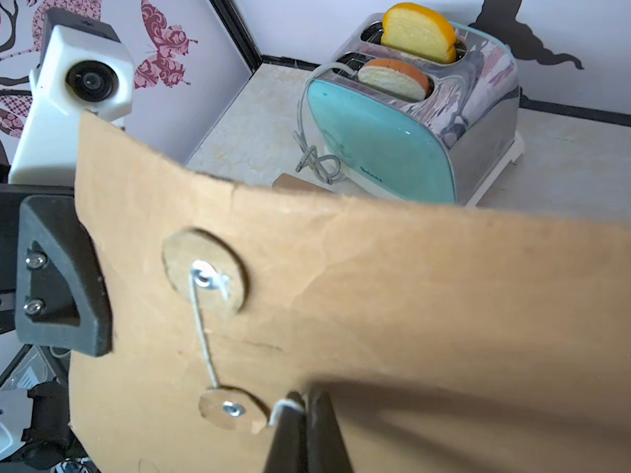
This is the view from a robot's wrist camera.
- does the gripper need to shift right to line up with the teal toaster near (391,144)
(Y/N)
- Y
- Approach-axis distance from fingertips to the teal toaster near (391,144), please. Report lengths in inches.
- 14.5in
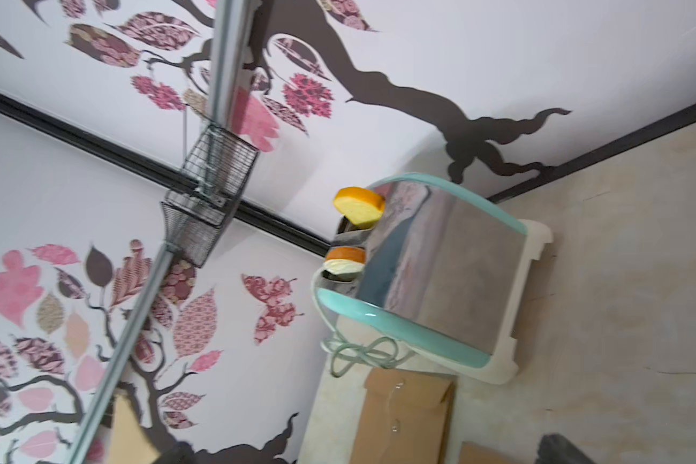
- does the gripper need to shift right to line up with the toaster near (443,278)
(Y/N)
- Y
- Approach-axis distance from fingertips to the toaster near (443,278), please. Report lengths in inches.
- 10.3in
